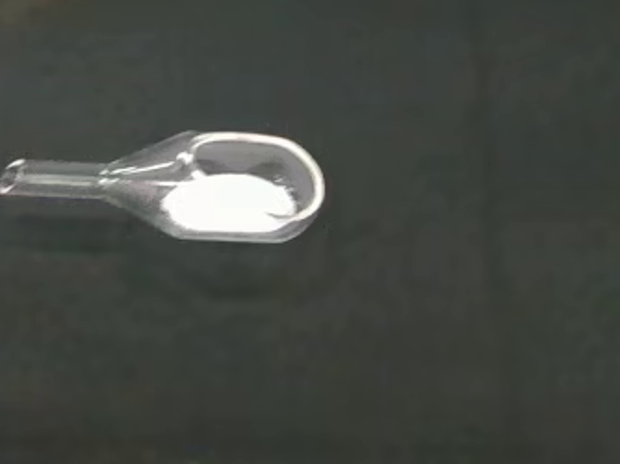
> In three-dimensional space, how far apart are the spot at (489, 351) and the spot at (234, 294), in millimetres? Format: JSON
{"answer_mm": 84}
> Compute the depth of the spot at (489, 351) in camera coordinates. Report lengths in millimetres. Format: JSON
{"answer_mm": 367}
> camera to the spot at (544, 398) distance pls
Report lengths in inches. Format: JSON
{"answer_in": 14.2}
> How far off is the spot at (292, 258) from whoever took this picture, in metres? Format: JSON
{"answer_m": 0.379}
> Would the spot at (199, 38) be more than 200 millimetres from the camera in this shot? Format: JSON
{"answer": true}
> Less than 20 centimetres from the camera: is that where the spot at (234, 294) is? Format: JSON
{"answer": false}
